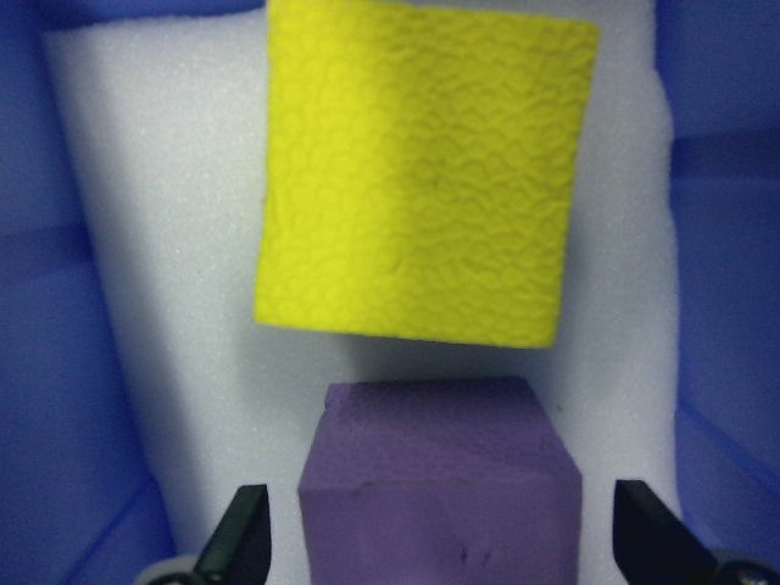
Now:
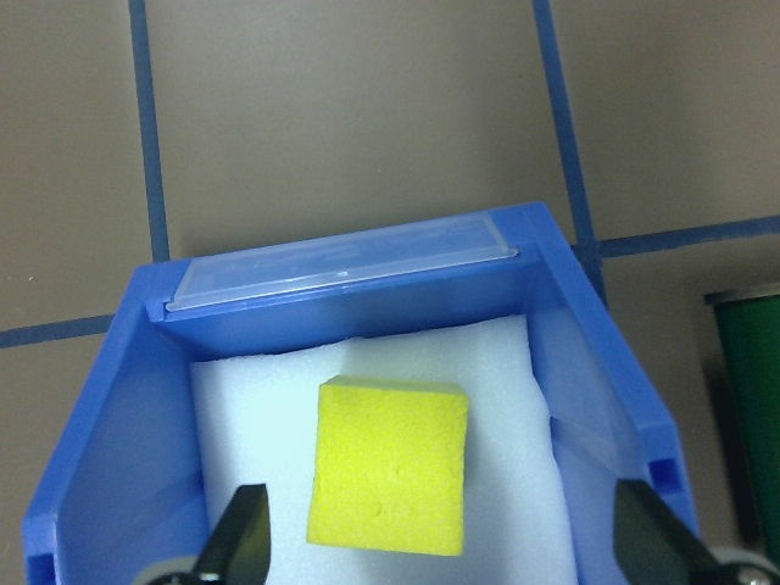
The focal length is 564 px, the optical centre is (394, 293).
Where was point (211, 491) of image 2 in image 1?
[105, 260]
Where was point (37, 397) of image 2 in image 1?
out of view
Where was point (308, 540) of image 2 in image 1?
[257, 318]
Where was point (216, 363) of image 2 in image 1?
[88, 32]
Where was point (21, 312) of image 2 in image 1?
out of view
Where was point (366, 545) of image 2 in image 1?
[368, 328]
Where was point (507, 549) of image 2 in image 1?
[579, 346]
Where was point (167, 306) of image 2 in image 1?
out of view
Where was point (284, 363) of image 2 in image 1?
[213, 35]
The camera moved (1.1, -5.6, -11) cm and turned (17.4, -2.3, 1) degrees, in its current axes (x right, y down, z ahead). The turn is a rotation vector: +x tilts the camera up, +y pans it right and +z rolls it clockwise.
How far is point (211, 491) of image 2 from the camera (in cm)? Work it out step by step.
In image 1: (105, 260)
Lens distortion: small
Without the rotation = (105, 260) rotated by (-17.4, 2.3, -1) degrees = (126, 438)
Shift in x = 126 - 211 = -85 px
Pixels from centre = 126 - 394 = -268 px
Depth = (focal length * move right - pixels from centre * move ahead) / shift = (564 * 1.1 - (-268) * (-11)) / (-85) = (620.4 - 2948) / (-85) = -2327.6 / (-85) = 27.4 cm
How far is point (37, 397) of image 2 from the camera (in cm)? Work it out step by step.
In image 1: out of view, so can't triangulate
Estimated depth: about 31.9 cm
